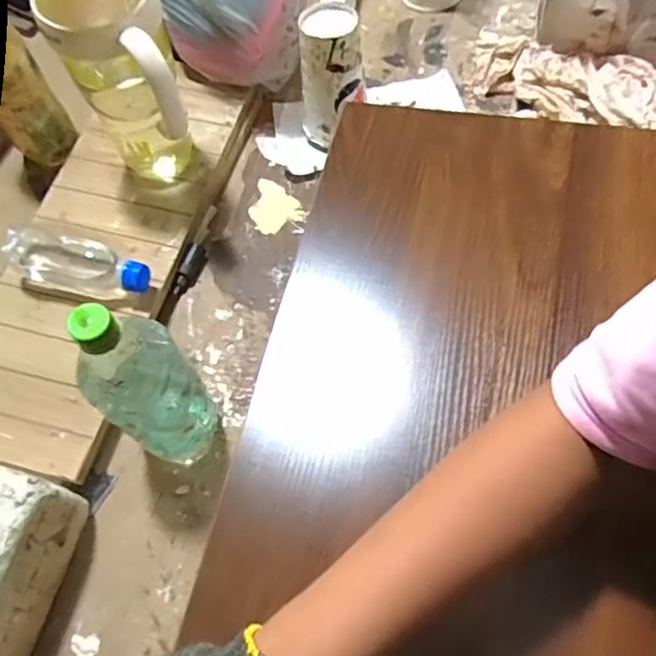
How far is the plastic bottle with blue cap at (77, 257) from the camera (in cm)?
59.0
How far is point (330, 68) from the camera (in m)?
0.61
